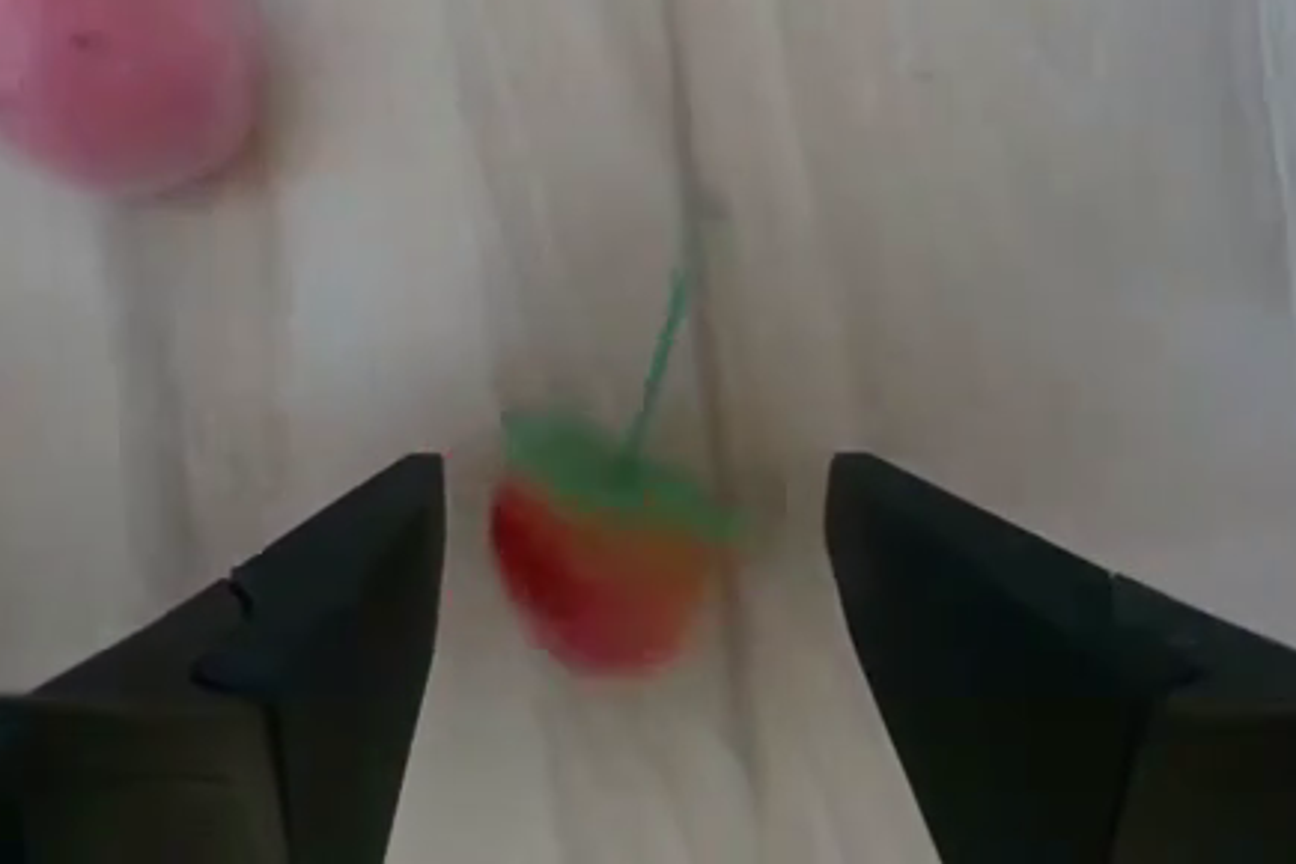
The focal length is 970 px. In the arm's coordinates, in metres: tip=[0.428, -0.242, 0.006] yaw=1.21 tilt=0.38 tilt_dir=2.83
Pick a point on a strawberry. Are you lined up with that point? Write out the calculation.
Strawberry: at (600, 579)
Where the gripper would land: (642, 498)
Error right in the image ≈ -0.005 m
Error up in the image ≈ -0.009 m
Image right, in the arm's axes = (cos(yaw), sin(yaw)) = (cos(1.21), sin(1.21)) = (0.353, 0.936)
Image up, in the arm's axes = (-sin(yaw), cos(yaw)) = (-0.936, 0.353)
Move = error right × image right + error up × image up = -0.005 × (0.353, 0.936) + (-0.009) × (-0.936, 0.353) = (0.007, -0.008) m
Goal = tip + move = (0.428, -0.242) + (0.007, -0.008) = (0.435, -0.250) m
Length of the move = √(0.007² + (-0.008)²) = 0.011 m
Lined up (within 0.02 m)? 0.011 < 0.02, so yes
